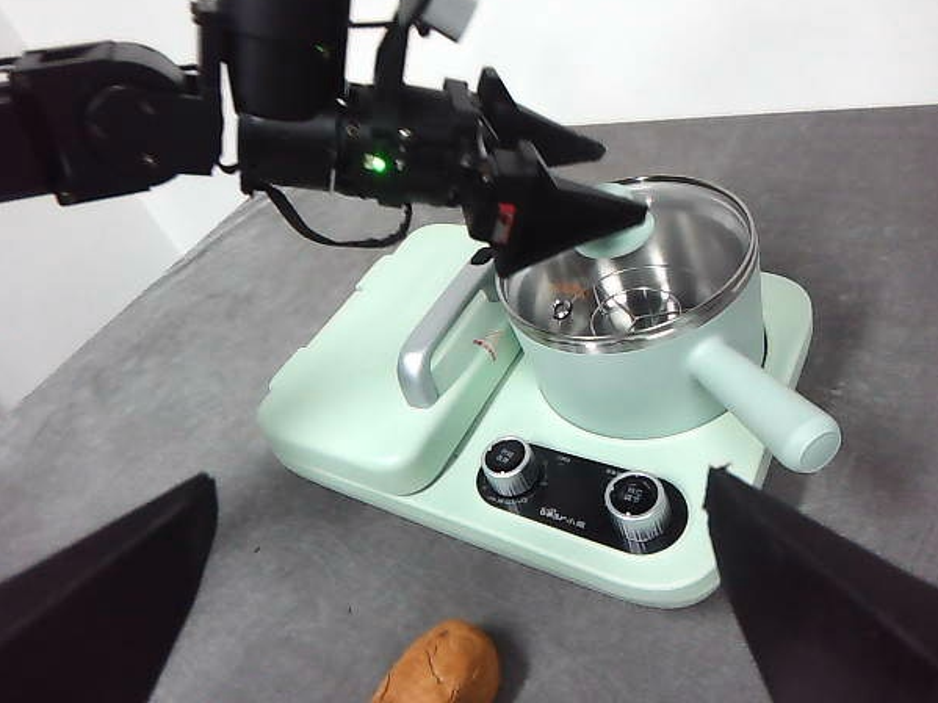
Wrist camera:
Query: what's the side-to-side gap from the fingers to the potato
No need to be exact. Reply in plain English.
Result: Probably 11 mm left.
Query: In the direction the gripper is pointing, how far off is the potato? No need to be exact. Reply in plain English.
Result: Roughly 189 mm ahead of the tips.
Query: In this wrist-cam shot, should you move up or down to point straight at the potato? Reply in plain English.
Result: Should be down.
